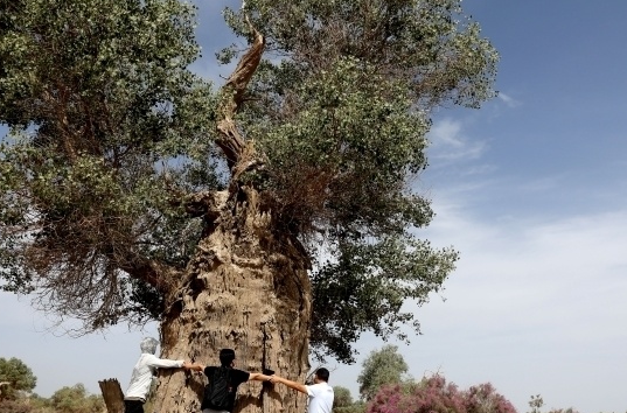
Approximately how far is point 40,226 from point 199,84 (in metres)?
4.15

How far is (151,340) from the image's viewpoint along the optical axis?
415 inches

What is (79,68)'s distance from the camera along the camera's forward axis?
11.1 meters

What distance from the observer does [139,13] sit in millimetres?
12154

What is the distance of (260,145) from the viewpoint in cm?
1221

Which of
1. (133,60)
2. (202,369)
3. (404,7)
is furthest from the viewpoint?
(404,7)

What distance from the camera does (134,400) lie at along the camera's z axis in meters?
10.0

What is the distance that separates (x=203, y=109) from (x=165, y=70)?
1061 millimetres

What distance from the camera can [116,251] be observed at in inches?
470

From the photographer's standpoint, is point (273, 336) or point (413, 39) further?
point (413, 39)

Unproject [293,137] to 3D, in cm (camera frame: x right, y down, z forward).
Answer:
(-36, -125, 1150)

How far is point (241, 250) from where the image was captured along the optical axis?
453 inches

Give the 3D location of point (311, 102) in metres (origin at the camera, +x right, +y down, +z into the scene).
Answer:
(-0.05, -2.00, 12.24)

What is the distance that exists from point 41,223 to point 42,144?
191cm

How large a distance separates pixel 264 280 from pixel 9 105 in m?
5.83

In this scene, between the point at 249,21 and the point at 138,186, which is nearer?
the point at 138,186

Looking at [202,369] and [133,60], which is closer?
[202,369]

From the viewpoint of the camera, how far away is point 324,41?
15.3 meters

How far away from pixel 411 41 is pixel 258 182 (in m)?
5.77

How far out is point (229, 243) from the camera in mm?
11634

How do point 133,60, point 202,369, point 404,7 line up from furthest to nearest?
point 404,7
point 133,60
point 202,369

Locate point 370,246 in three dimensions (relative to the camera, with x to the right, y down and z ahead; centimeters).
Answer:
(125, 89, 1419)

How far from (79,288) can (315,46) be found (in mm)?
7830
